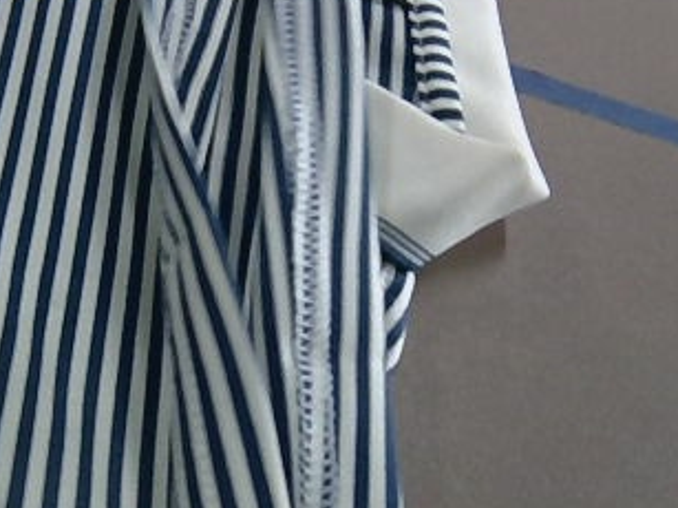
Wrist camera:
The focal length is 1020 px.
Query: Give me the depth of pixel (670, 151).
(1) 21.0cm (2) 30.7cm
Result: (2)
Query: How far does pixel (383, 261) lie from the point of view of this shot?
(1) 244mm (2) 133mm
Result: (1)
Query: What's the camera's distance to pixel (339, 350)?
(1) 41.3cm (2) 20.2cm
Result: (2)
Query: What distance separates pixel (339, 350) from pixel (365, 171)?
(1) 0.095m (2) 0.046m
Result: (2)
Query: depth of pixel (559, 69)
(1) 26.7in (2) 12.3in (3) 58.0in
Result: (2)
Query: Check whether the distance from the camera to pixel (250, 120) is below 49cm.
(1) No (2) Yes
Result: (2)
